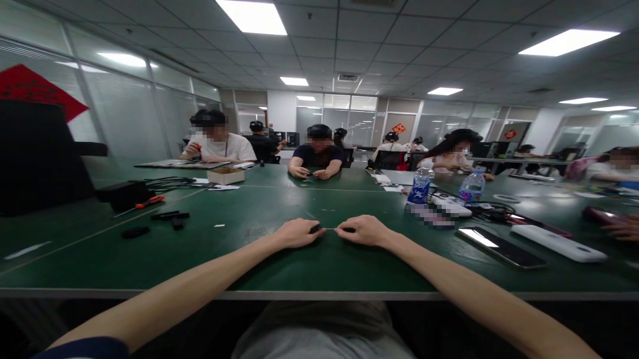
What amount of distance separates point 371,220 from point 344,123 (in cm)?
552.8

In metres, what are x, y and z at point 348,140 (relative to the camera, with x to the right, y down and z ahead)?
(0.924, -1.598, 5.623)

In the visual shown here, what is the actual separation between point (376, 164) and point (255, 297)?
2806mm

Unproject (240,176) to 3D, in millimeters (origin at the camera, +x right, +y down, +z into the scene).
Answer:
(-380, -23, 930)

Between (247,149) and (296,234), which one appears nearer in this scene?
(296,234)

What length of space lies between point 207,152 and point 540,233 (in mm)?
1896

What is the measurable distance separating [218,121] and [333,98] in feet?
16.09

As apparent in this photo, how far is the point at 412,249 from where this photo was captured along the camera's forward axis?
13.21 inches

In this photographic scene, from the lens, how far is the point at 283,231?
15.36 inches

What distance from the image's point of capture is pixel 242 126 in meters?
7.11

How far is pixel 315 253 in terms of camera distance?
0.38 m

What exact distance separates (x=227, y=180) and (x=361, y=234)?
0.72m

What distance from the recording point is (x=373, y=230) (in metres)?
0.38

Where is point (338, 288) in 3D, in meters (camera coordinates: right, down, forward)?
(0.032, 0.235, 0.296)

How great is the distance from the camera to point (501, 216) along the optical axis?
0.56 metres

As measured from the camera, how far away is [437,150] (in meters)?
1.56

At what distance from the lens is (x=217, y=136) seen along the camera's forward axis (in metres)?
1.58

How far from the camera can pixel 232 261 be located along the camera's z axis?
11.91 inches

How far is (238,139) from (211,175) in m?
0.84
